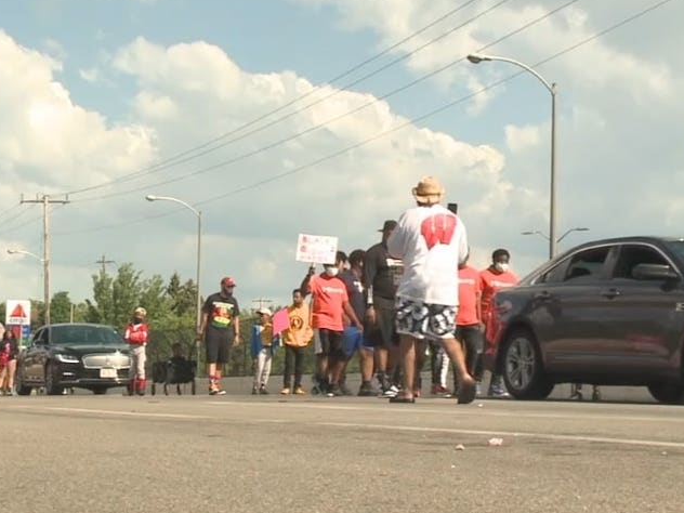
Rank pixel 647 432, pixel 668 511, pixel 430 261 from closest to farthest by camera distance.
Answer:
pixel 668 511, pixel 647 432, pixel 430 261

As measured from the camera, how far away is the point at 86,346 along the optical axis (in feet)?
85.9

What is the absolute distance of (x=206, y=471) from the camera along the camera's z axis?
6.25 metres

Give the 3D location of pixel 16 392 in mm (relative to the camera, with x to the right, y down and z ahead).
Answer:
(-7218, 3016, 29192)

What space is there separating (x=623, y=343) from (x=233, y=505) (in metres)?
7.94

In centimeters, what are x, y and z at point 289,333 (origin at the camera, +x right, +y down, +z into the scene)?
(-74, 109, 1869)

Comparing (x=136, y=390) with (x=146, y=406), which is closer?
(x=146, y=406)

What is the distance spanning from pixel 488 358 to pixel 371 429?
5929 millimetres

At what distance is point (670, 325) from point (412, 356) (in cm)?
242

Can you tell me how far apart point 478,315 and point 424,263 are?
4779 mm

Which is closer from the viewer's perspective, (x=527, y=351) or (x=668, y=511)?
(x=668, y=511)

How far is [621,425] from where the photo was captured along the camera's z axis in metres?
8.24

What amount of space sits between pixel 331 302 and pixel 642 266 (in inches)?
231

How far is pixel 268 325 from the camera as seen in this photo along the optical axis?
21.2m

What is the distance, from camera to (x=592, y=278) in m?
13.1

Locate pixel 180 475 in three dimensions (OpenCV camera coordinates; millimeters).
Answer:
(-750, 1017, 6125)

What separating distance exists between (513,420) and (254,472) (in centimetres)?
319

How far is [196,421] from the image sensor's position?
992cm

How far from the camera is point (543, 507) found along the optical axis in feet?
15.9

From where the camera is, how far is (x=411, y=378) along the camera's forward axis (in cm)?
1152

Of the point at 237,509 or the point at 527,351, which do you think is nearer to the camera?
the point at 237,509

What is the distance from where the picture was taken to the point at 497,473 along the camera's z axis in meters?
5.83

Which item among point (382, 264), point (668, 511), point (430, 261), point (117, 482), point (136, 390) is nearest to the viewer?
point (668, 511)
